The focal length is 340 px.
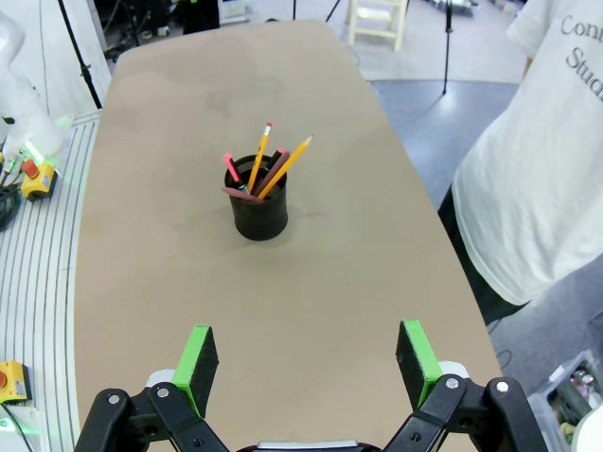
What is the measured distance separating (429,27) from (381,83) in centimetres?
129.5

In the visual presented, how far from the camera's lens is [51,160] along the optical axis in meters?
0.754

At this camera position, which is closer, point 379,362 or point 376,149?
point 379,362

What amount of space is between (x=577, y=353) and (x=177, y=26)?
3.806 m

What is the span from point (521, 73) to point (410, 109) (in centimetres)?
159.2

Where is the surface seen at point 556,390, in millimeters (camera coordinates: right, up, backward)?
(1084, -689, -1049)

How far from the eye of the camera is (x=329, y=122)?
64.4cm

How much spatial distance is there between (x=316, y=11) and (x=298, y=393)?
3.288 meters

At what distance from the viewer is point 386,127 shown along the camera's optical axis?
64.3 cm

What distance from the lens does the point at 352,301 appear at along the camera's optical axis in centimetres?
46.4

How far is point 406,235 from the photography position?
1.700 feet

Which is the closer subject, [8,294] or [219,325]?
[219,325]

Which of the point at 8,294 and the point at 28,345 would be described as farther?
the point at 8,294

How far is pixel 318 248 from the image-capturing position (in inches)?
19.88

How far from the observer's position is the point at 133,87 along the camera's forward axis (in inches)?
27.85

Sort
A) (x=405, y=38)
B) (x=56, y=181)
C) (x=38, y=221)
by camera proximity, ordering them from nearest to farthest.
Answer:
1. (x=38, y=221)
2. (x=56, y=181)
3. (x=405, y=38)

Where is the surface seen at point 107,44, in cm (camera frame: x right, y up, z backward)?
(-182.7, 172.4, -256.9)

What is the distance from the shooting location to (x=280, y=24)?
86.4 cm

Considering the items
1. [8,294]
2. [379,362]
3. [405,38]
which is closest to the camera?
[379,362]

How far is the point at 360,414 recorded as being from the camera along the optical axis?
1.258 ft

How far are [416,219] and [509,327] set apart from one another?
1234 mm

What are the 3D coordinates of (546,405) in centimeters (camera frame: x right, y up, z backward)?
(101.2, -73.0, -101.5)

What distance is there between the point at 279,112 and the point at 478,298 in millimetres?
568
